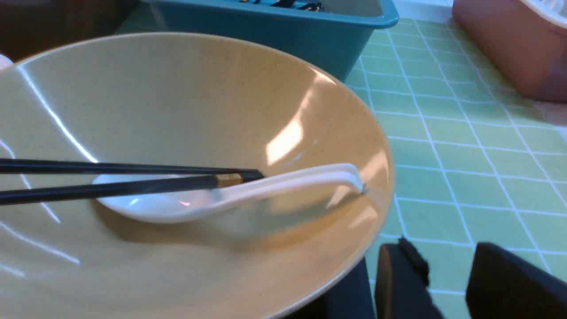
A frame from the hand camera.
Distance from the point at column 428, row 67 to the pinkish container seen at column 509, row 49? ~8.6 cm
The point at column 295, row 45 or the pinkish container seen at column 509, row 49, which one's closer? That would be the point at column 295, row 45.
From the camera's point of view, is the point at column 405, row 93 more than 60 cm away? No
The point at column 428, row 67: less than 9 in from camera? No
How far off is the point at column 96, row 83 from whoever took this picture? 26.4 cm.
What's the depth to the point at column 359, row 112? Its depth is about 23.0 cm.
